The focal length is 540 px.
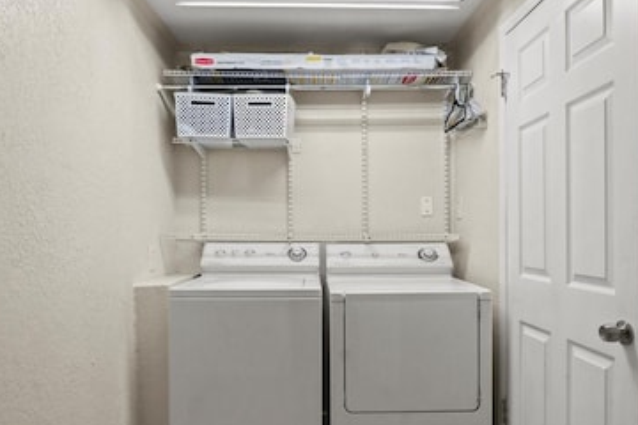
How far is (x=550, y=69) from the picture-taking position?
1.91 metres

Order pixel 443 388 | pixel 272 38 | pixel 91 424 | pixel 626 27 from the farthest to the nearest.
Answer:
1. pixel 272 38
2. pixel 443 388
3. pixel 91 424
4. pixel 626 27

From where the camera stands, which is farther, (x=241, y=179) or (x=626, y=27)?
(x=241, y=179)

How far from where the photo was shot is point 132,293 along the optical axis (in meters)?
2.34

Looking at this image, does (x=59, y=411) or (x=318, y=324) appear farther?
(x=318, y=324)

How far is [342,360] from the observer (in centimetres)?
226

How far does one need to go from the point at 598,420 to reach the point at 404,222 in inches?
64.7

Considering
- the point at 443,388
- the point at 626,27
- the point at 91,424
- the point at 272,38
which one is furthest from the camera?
the point at 272,38

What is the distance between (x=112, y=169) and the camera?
2.14 meters

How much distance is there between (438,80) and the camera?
114 inches

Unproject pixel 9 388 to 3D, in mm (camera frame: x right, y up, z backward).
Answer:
(-794, -454, -1348)

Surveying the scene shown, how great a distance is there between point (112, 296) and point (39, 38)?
978mm

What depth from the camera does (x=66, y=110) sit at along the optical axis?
5.74 feet

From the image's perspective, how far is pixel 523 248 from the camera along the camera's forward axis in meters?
2.10

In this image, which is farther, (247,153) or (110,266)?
(247,153)

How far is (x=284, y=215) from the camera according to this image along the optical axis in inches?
121

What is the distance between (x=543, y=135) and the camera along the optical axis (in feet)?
6.41

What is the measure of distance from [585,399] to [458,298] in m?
0.71

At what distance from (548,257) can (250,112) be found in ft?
5.14

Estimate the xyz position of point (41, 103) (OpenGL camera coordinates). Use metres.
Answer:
(-0.81, 0.31, -1.58)

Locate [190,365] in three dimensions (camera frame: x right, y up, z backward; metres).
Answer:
(-0.55, -0.66, -2.25)

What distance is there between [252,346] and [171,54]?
173 cm

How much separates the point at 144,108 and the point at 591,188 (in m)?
1.93
